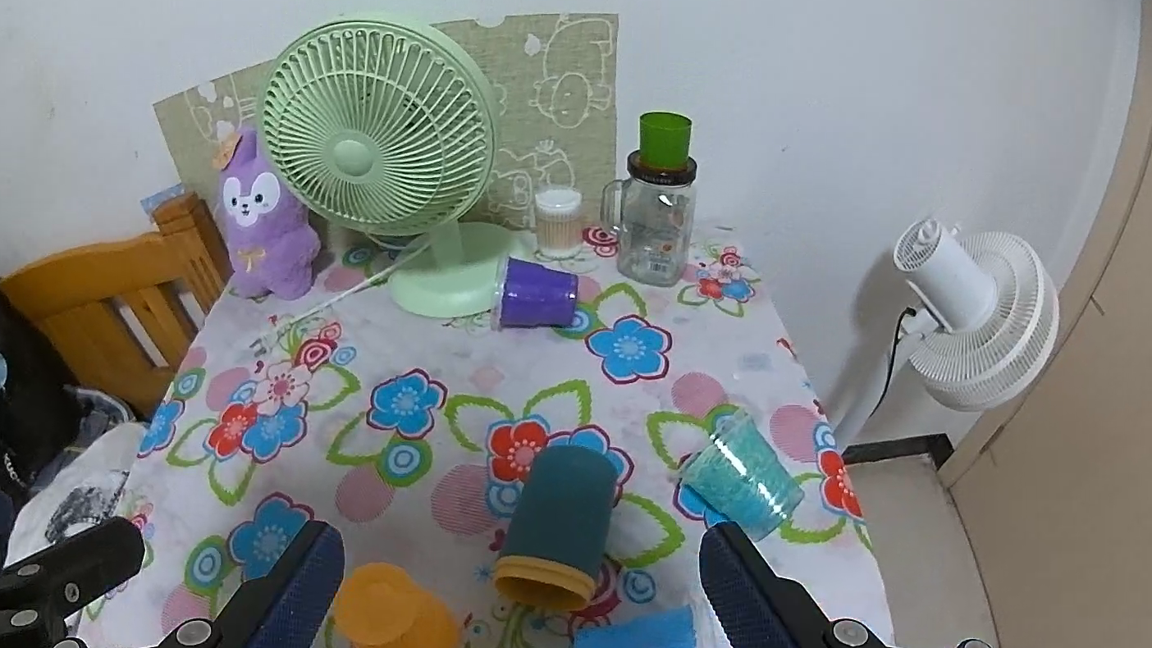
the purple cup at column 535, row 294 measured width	7.7 cm
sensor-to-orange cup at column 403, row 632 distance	25.0 cm
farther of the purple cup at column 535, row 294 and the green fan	the purple cup
